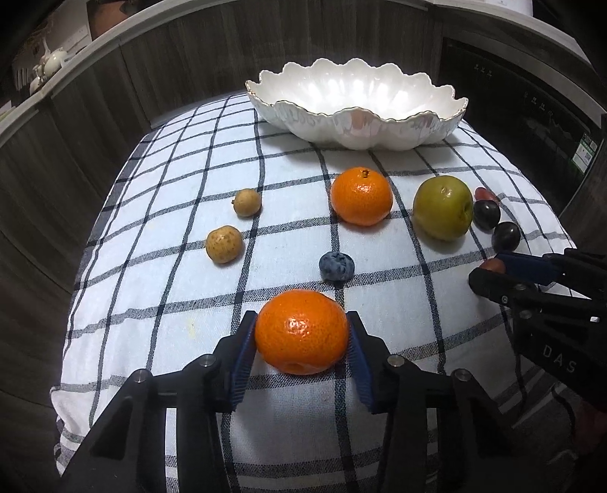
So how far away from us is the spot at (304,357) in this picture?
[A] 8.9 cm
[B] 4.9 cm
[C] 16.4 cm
A
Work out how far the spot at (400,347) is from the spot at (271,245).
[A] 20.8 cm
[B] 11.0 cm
B
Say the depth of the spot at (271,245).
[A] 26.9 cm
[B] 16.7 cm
B
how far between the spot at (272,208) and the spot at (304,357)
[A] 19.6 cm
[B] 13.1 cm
B
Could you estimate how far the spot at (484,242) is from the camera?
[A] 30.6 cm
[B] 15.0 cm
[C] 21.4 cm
B
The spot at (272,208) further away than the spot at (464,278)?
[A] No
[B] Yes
B
